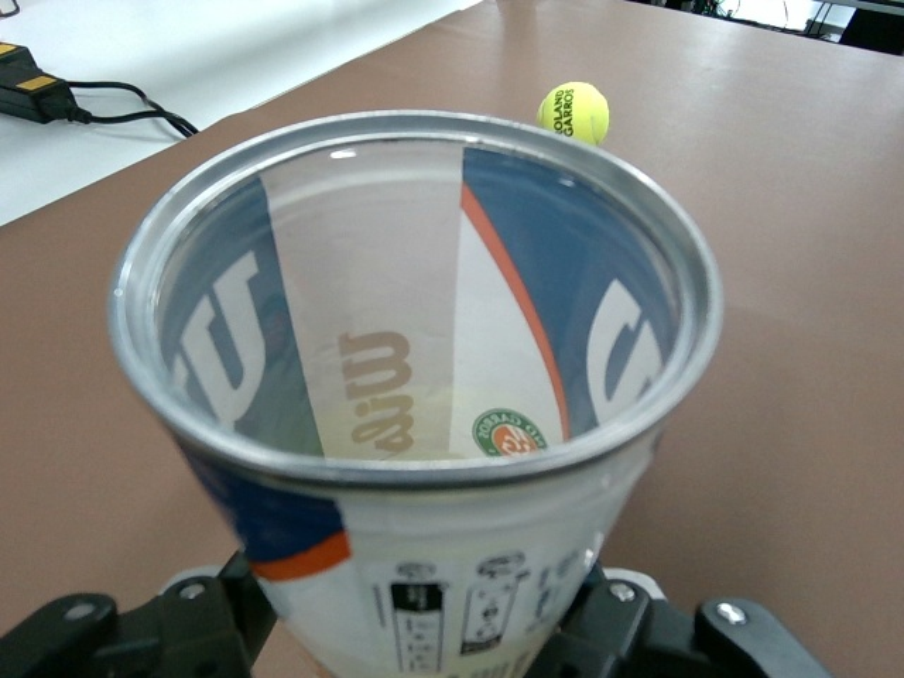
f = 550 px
- Is the gap between the fingertips and the yellow-green tennis ball smaller than 7 in? Answer in JSON.
- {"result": false}
